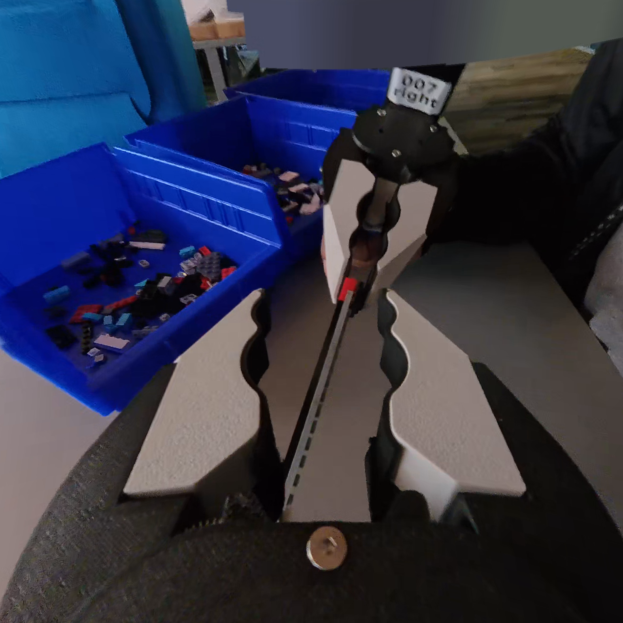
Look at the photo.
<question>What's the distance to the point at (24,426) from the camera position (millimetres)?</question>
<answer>Depth: 268 mm.</answer>
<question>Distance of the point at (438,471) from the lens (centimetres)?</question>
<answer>Roughly 6.2 cm.</answer>
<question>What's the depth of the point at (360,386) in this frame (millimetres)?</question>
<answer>259 mm from the camera.</answer>
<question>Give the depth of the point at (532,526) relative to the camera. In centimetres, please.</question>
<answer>Roughly 5.2 cm from the viewpoint.</answer>
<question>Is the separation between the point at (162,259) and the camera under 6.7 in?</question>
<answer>No</answer>
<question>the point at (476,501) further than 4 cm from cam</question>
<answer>Yes</answer>
